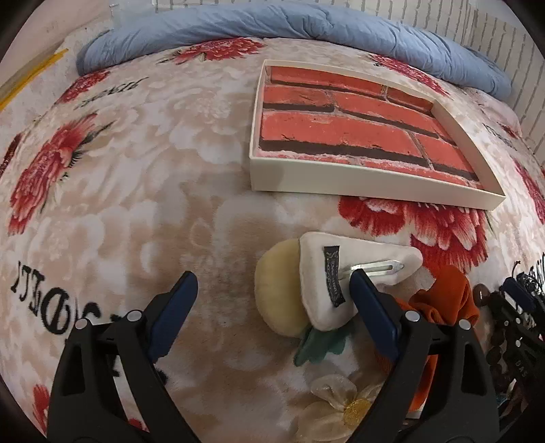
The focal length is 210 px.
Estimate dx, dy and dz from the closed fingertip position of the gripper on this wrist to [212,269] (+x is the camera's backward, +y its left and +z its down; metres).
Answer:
(-0.001, 0.039, 0.000)

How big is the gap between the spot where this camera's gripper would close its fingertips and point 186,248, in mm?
61

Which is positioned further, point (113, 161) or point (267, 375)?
point (113, 161)

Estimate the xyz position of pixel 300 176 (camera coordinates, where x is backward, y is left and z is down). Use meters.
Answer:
(-0.145, -0.020, -0.028)

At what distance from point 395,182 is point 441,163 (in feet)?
0.475

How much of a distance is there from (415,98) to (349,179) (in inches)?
12.23

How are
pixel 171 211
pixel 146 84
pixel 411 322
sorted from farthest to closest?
1. pixel 146 84
2. pixel 171 211
3. pixel 411 322

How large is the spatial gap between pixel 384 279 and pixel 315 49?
0.577 m

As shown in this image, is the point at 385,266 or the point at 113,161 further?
the point at 113,161

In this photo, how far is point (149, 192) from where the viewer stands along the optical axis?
0.528 ft

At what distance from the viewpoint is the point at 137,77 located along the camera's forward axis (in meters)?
0.342

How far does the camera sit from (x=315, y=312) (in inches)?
3.39

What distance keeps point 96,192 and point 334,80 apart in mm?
362

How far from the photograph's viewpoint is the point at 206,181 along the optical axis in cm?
16.8

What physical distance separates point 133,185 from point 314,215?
16.5 centimetres

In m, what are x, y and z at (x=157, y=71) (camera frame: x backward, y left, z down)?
(-0.347, 0.267, -0.337)

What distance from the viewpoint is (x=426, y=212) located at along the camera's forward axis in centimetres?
16.4

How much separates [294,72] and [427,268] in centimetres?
31.3

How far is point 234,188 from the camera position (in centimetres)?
16.5

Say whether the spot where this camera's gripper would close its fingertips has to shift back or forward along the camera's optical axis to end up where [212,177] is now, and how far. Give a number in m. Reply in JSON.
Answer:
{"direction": "forward", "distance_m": 0.040}

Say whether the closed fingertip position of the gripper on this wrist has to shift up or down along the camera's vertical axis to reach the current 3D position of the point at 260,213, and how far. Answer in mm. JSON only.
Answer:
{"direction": "up", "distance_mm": 37}

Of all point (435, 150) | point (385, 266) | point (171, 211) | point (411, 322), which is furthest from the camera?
point (435, 150)

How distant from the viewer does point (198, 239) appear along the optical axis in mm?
142

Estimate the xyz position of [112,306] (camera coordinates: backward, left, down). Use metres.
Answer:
(-0.109, 0.115, 0.064)

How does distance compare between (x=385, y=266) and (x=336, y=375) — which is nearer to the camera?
(x=336, y=375)

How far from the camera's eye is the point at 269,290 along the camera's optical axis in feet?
0.311

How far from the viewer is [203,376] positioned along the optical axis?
0.094 m
